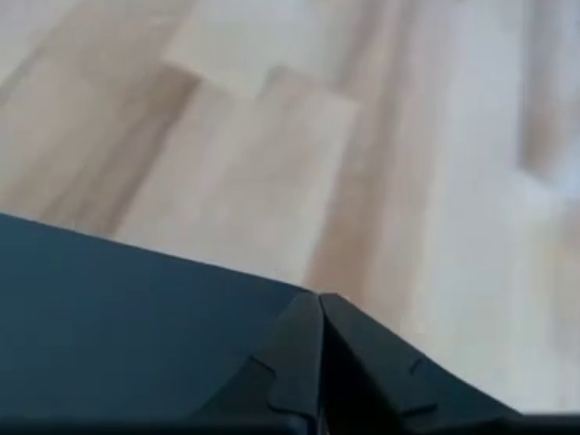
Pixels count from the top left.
1. From where this photo was taken, how far away is pixel 41,171 in mm? Answer in JSON.
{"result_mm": 167}
2. How far into the scene is pixel 202,93, counting from the camera in mm? Answer in JSON.
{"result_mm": 206}
3. How far does the camera sit from pixel 86,227 in mm? Answer in JSON.
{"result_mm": 165}
4. Is the gap between the camera and pixel 516,326 smaller than 96 mm? Answer in JSON.
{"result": false}
5. How far away does pixel 415,171 sit from the point where this was shot in mm? Answer in JSON.
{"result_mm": 228}
6. Tell me the distance from the viewpoint to pixel 433,161. Measure in mm. Answer in JSON.
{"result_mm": 235}
7. How much distance lies between pixel 41,171 and pixel 224,202, point to point in mm? Answer in JSON.
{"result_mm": 63}
